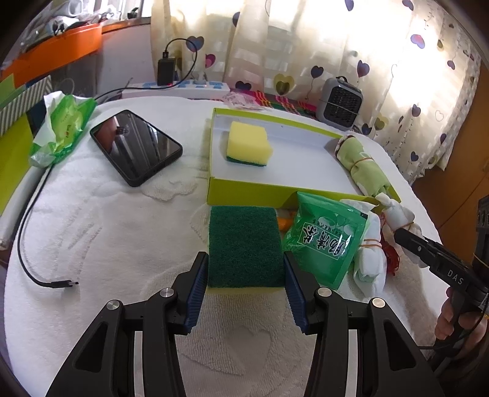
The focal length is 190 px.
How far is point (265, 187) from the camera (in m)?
0.16
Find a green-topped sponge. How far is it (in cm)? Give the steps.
Location: (245, 245)
Edge pixels: (208, 247), (281, 247)
Size in pixels = 281 - 208 = 73 px
True size: about 4.4 cm
Depth = focal length * true size / size in pixels = 190 * 4.4 / 73 = 11.5 cm
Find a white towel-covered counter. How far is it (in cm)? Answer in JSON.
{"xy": [107, 231], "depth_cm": 13.4}
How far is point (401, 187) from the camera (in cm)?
32.8
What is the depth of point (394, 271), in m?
0.17
